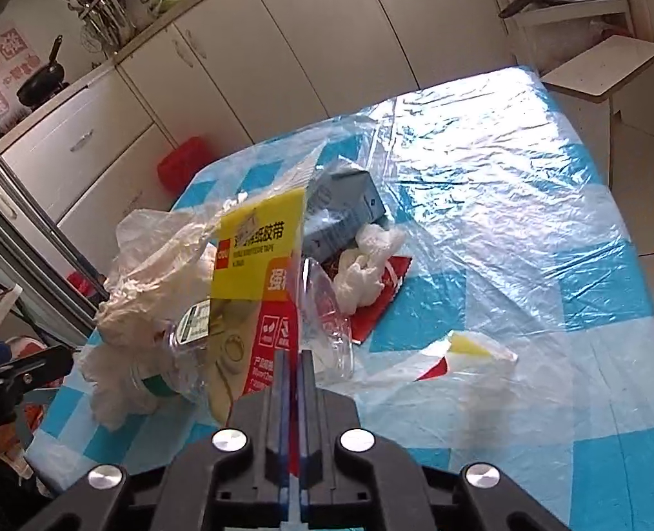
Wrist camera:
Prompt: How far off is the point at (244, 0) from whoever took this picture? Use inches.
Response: Maybe 45.7 in.

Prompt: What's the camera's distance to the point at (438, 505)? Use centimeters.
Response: 6.6 cm, roughly.

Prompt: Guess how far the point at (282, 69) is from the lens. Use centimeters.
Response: Roughly 135.0 cm from the viewpoint.

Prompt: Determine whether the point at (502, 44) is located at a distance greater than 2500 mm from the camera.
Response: no

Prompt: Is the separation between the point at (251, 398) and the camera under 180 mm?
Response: yes

